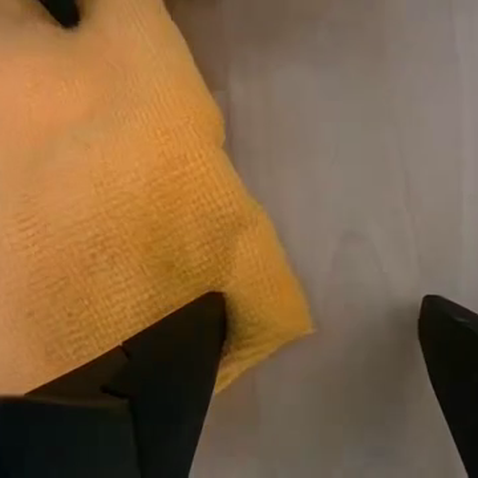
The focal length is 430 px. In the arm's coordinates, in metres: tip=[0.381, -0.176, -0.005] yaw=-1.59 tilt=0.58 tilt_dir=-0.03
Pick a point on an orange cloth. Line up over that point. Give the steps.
Orange cloth: at (59, 214)
Spot straight below the gripper: (322, 319)
Gap right in the picture ≈ -0.068 m
Gap up in the picture ≈ 0.027 m
Picture right, in the arm's axes = (cos(yaw), sin(yaw)) = (cos(-1.59), sin(-1.59)) = (-0.019, -1.000)
Picture up, in the arm's axes = (-sin(yaw), cos(yaw)) = (1.000, -0.019)
Move = gap right * picture right + gap up * picture up = -0.068 * (-0.019, -1.000) + 0.027 * (1.000, -0.019) = (0.028, 0.067) m
Goal = tip + move = (0.381, -0.176) + (0.028, 0.067) = (0.409, -0.109) m
Distance to move = sqrt(0.028^2 + 0.067^2) = 0.073 m
Lined up before the move (within 0.02 m)? 0.073 >= 0.02, so no
